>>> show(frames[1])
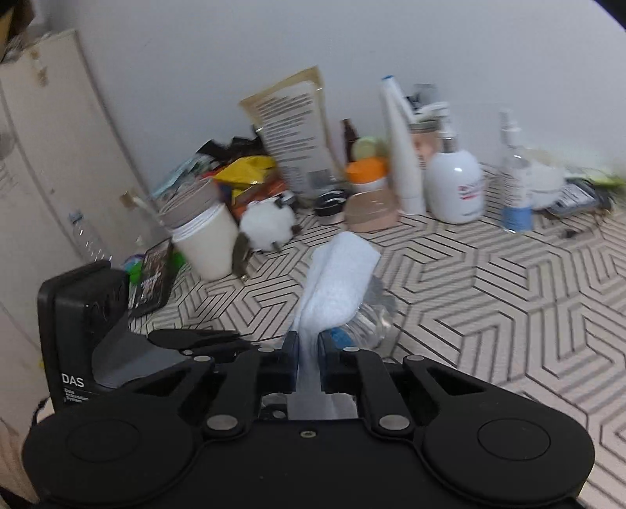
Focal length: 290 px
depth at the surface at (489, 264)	25 cm
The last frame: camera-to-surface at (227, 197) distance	48 cm
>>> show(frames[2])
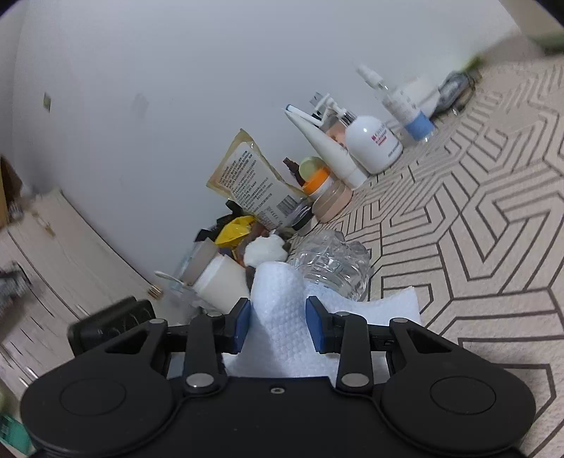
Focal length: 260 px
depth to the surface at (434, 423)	4 cm
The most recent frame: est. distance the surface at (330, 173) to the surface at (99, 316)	43 cm
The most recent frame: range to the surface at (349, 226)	34 cm
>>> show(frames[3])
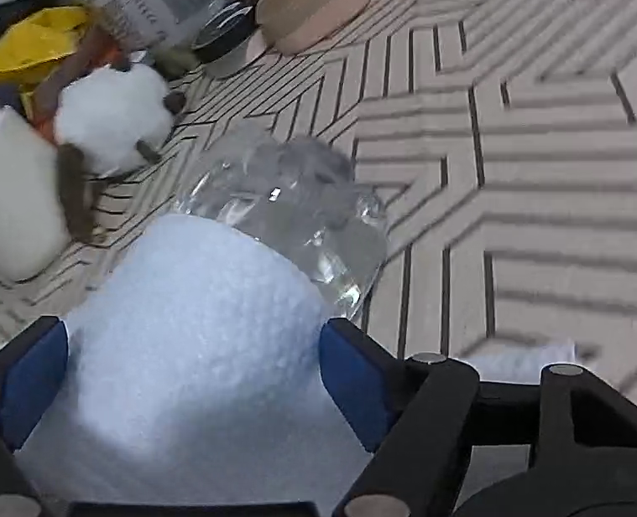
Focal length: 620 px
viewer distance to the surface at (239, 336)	13 cm
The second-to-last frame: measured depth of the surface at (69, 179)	92 cm
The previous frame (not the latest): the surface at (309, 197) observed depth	49 cm
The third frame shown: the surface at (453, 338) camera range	17 cm
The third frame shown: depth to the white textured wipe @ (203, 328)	13 cm
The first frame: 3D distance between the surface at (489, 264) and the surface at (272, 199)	31 cm
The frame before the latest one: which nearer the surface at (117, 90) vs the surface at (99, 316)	the surface at (99, 316)
